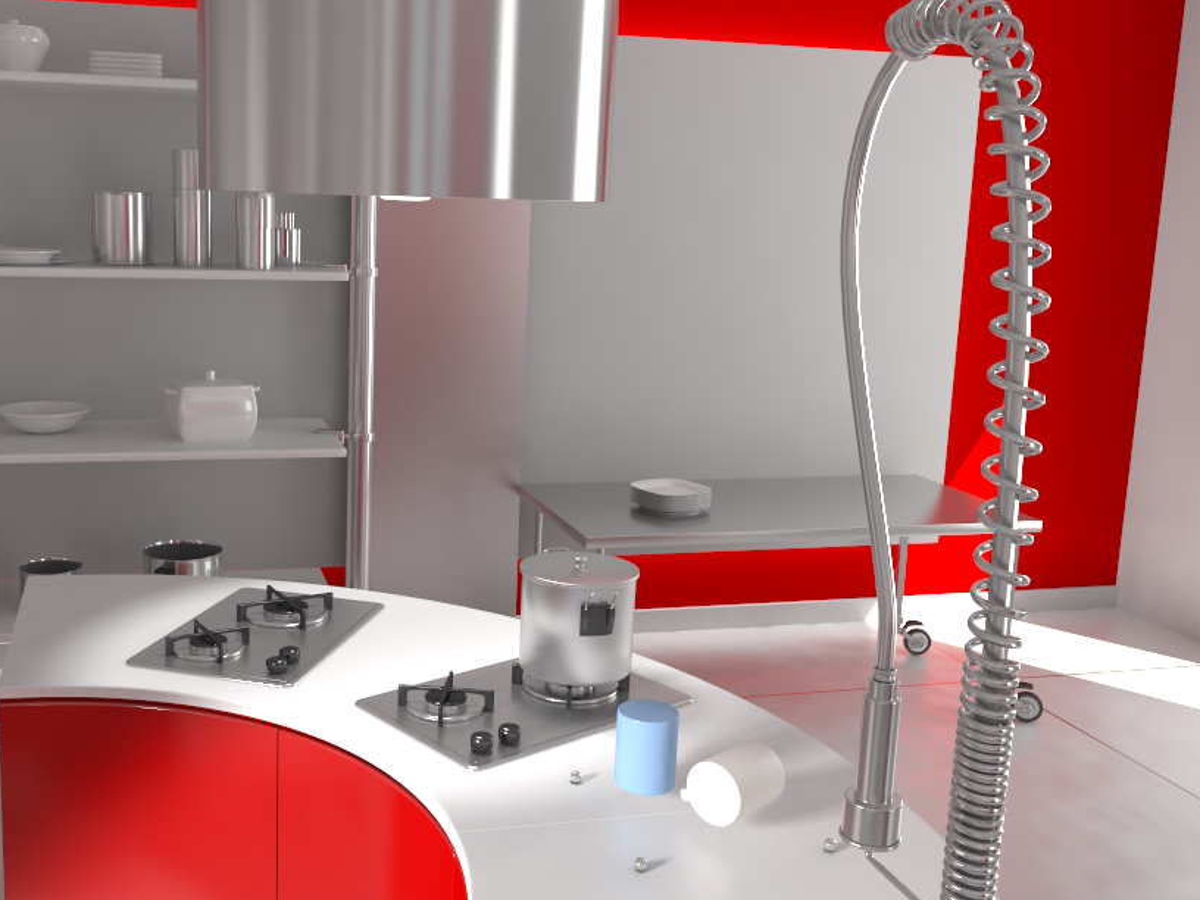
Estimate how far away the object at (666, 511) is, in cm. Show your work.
Edges: (635, 507), (708, 508)
Actual span ≈ 23.6 cm
Span in the image = sqrt((708 - 635)^2 + (508 - 507)^2) = 73 px
Focal length ≈ 1300 px
Depth = focal length * actual span / span in the image = 1300 * 23.6 / 73 = 420.3 cm
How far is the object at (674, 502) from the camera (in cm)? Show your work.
Edges: (633, 503), (710, 502)
Actual span ≈ 24.8 cm
Span in the image = sqrt((710 - 633)^2 + (503 - 502)^2) = 77 px
Depth = focal length * actual span / span in the image = 1300 * 24.8 / 77 = 418.7 cm
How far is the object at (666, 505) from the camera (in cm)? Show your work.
Edges: (630, 499), (710, 506)
Actual span ≈ 25.7 cm
Span in the image = sqrt((710 - 630)^2 + (506 - 499)^2) = 80 px
Depth = focal length * actual span / span in the image = 1300 * 25.7 / 80 = 417.6 cm
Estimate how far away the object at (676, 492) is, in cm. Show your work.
Edges: (631, 483), (711, 494)
Actual span ≈ 25.8 cm
Span in the image = sqrt((711 - 631)^2 + (494 - 483)^2) = 81 px
Depth = focal length * actual span / span in the image = 1300 * 25.8 / 81 = 414.1 cm
